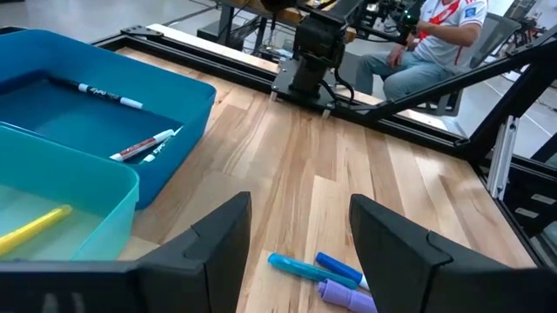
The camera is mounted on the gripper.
Point 164,43 is farther from the camera than point 334,48 by 9 centimeters.
Relative to the camera, point 298,200 sits at a depth of 35 centimeters.
The distance between the lens and point 166,123 is 39 centimeters.
From the viewpoint of this photo, point 430,245 is 7 centimeters away.
Looking through the camera, point 198,32 is about 169 centimeters away.
